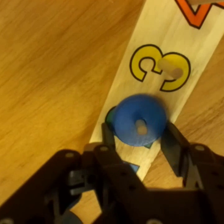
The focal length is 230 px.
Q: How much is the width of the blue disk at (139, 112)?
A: Somewhere near 4.0 cm.
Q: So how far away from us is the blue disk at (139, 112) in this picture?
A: The blue disk at (139, 112) sits about 16.2 cm away.
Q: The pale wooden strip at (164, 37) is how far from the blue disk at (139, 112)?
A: Close to 5.4 cm.
